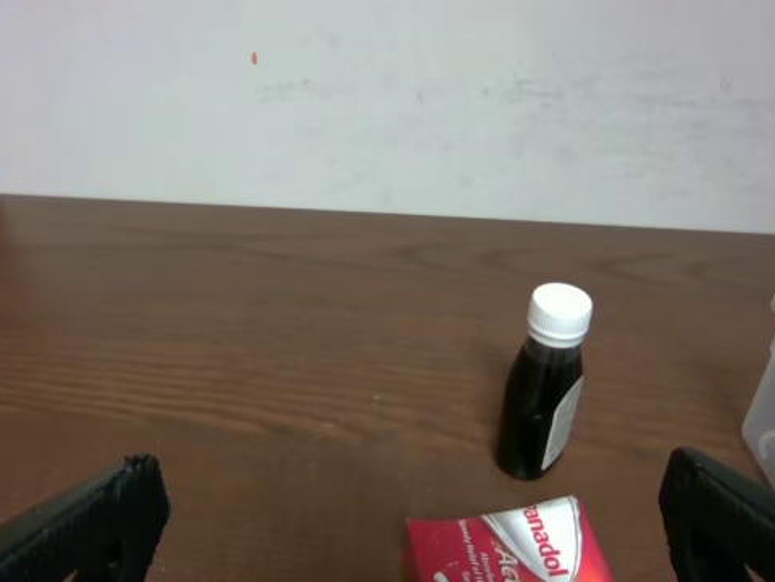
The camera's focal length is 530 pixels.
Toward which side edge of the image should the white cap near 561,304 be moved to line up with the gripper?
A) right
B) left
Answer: B
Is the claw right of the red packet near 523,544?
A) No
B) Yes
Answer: A
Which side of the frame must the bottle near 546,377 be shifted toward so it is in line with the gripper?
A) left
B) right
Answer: A
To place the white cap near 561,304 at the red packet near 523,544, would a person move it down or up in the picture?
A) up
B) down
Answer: B
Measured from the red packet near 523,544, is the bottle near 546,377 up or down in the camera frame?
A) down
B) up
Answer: B
